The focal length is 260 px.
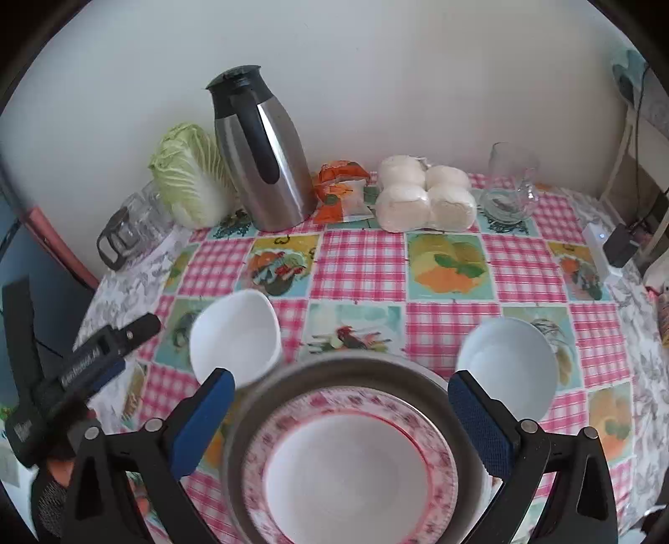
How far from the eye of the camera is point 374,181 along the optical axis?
0.449m

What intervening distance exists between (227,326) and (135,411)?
0.748 feet

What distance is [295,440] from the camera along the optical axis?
0.209m

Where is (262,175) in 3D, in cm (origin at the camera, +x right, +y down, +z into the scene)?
(-9.4, -14.8, 28.4)

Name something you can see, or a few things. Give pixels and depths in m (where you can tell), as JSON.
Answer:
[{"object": "power strip", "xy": [598, 252]}, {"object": "orange packet", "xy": [341, 193], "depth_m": 0.373}, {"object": "metal plate", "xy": [251, 402], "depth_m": 0.214}, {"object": "glass cup", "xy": [510, 179]}, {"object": "floral plate", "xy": [350, 472], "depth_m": 0.192}, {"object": "steel thermos jug", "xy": [261, 151], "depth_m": 0.255}]

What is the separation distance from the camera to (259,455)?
0.192m

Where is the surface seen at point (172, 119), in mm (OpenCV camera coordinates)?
(-380, -398, 388)

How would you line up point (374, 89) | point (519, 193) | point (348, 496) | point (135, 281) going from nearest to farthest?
point (348, 496), point (519, 193), point (374, 89), point (135, 281)

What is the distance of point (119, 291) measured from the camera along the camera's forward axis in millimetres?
428

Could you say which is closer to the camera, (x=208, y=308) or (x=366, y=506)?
(x=366, y=506)

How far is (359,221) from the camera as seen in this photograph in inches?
15.54

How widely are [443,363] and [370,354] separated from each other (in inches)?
3.82

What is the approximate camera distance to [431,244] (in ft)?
1.123

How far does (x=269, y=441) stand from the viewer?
200 mm

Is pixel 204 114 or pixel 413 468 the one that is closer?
pixel 413 468

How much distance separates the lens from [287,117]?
0.999 feet

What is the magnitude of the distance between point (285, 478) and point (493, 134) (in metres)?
0.631

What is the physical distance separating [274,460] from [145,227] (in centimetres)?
52.4
